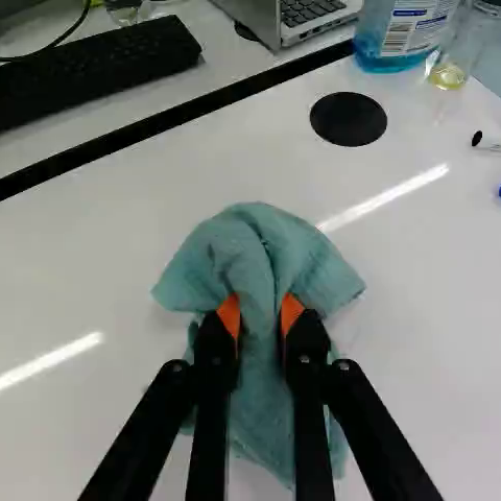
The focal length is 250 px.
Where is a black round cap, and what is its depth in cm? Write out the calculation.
Location: (349, 118)
Opposite edges: (309, 119), (386, 119)
Apparent size = 386 - 309 = 77 px
Actual size ~ 9.1 cm
Distance = focal length * actual size / apparent size = 250 * 9.1 / 77 = 29.5 cm
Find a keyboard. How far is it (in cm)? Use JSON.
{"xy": [50, 89], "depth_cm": 29.1}
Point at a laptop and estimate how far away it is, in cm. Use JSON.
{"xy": [295, 16], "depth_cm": 34.1}
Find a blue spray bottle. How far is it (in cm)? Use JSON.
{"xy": [403, 31], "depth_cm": 27.6}
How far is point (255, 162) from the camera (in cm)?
27.7
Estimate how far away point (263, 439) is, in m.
0.127
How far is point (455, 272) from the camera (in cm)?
22.2
